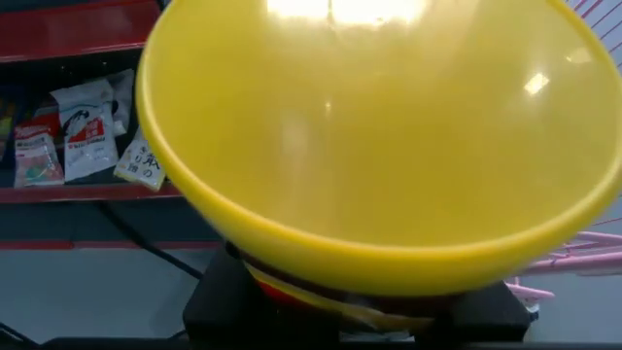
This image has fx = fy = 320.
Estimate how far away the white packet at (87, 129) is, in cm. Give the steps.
Actual size: about 11.6 cm
Opposite edges: (63, 134), (112, 125)
Size in pixels = sqrt((112 - 63)^2 + (134 - 125)^2) = 50 px
Depth = focal length * actual size / size in pixels = 320 * 11.6 / 50 = 74.2 cm
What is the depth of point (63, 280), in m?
1.17
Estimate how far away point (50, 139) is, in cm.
72.5
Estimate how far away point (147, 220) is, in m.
1.09
